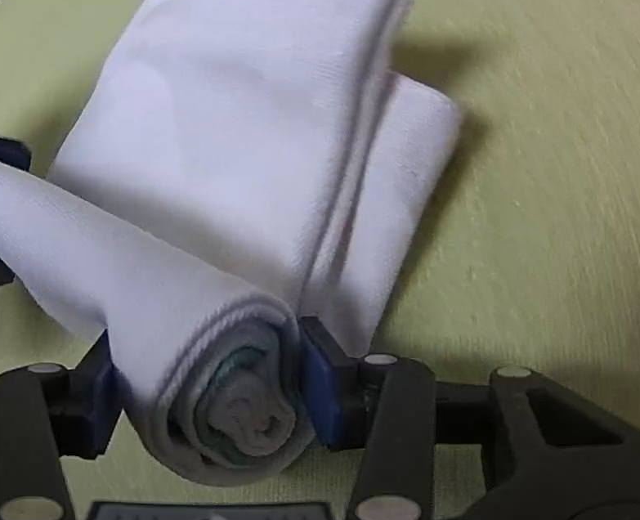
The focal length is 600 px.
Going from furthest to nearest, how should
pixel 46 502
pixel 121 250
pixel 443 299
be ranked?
pixel 443 299, pixel 121 250, pixel 46 502

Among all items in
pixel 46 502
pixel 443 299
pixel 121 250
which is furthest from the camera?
pixel 443 299

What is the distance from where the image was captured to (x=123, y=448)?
0.575 feet

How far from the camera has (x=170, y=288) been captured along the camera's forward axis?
11.8 cm

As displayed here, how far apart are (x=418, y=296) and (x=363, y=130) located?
0.047 meters

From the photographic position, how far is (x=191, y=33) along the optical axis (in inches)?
7.21

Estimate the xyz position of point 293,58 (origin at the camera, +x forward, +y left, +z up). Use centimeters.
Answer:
(16.1, 0.6, 5.5)

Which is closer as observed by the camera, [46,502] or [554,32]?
[46,502]

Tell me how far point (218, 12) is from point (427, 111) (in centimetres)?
7.3

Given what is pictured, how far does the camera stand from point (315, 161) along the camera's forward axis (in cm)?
16.1

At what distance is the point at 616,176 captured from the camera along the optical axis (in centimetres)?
15.3

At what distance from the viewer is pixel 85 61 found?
322 mm

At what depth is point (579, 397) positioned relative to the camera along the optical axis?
3.43 inches

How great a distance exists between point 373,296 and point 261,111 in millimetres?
59

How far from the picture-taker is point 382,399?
0.091m

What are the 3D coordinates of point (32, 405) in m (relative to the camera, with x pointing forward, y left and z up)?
(0.080, 0.041, -0.022)

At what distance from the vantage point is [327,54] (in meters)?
0.160

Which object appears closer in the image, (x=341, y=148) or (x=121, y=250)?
(x=121, y=250)

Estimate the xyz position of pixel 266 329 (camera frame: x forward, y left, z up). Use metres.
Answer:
(0.118, 0.010, -0.014)

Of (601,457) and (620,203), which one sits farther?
(620,203)

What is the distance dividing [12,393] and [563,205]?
139mm

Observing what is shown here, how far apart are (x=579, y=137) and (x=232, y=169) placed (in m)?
0.101

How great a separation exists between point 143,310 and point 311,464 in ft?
0.198
